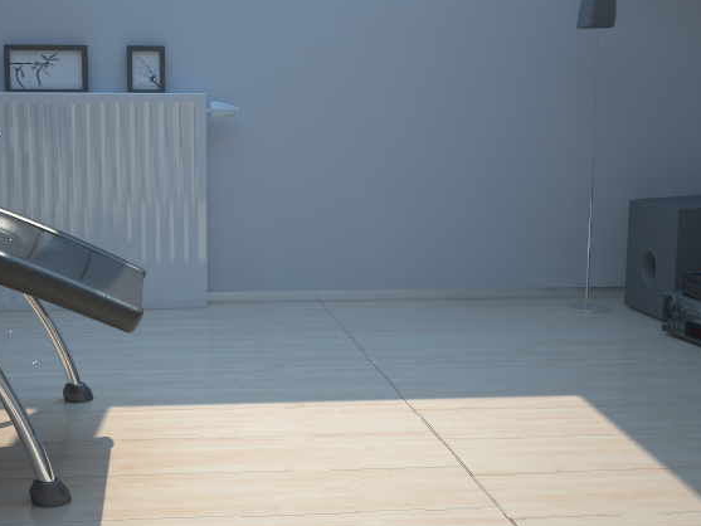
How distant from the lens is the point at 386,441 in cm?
250

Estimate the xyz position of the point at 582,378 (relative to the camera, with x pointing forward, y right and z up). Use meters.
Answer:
(3.14, 0.64, -0.32)

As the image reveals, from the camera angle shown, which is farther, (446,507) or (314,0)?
(314,0)

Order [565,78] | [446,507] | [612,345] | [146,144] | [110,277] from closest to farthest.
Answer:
1. [446,507]
2. [110,277]
3. [612,345]
4. [146,144]
5. [565,78]

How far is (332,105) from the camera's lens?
427cm

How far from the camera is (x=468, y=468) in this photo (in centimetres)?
232

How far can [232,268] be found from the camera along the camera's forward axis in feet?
14.1

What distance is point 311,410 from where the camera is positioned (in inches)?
108

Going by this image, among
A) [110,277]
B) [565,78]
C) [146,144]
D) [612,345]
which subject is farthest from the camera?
[565,78]

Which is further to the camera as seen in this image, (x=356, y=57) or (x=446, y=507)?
(x=356, y=57)

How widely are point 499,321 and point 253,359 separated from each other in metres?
1.06

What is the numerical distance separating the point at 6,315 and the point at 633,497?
254 centimetres

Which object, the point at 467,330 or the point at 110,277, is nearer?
the point at 110,277

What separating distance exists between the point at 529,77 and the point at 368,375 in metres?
1.76

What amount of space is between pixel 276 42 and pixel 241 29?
141 millimetres

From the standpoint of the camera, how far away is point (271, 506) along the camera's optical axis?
2.07 metres

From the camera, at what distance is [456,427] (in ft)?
8.62

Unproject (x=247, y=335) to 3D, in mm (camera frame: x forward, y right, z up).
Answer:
(3665, -341, -239)

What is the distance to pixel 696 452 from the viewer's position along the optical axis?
8.10ft

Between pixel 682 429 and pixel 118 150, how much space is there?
2.28 metres

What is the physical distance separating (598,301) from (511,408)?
1.75m

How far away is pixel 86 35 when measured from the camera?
13.4 ft

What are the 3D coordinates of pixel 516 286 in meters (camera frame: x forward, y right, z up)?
(4.49, 0.66, -0.09)
